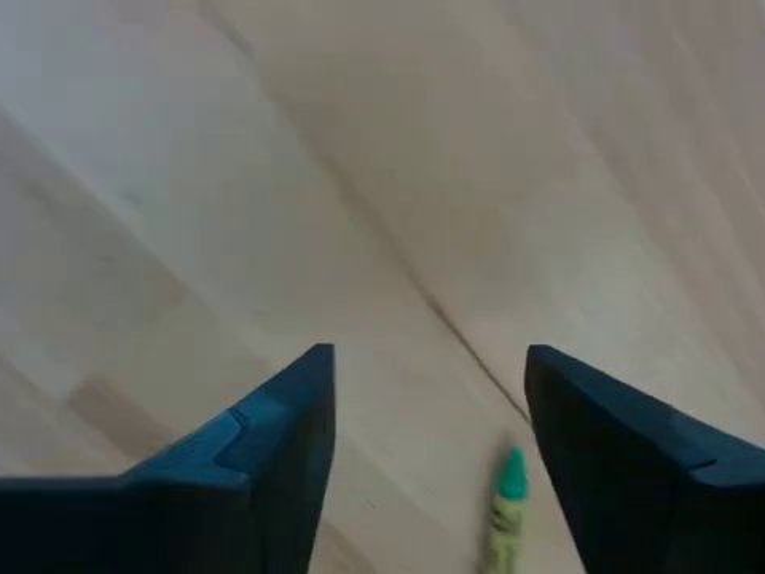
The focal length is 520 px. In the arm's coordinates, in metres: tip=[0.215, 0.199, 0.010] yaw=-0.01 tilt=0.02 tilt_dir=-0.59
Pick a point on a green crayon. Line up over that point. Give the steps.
Green crayon: at (502, 509)
Spot straight below the gripper: (440, 334)
Offset right in the image: about 0.019 m
Offset up in the image: about -0.054 m
Image right, in the arm's axes = (cos(yaw), sin(yaw)) = (cos(-0.01), sin(-0.01)) = (1.000, -0.010)
Image up, in the arm's axes = (-sin(yaw), cos(yaw)) = (0.010, 1.000)
Move = offset right * image right + offset up * image up = 0.019 * (1.000, -0.010) + (-0.054) * (0.010, 1.000) = (0.018, -0.054) m
New position = tip + move = (0.215, 0.199) + (0.018, -0.054) = (0.233, 0.145) m
Distance to move = sqrt(0.018^2 + (-0.054)^2) = 0.057 m
Lined up to begin with (within 0.02 m)? 0.057 >= 0.02, so no
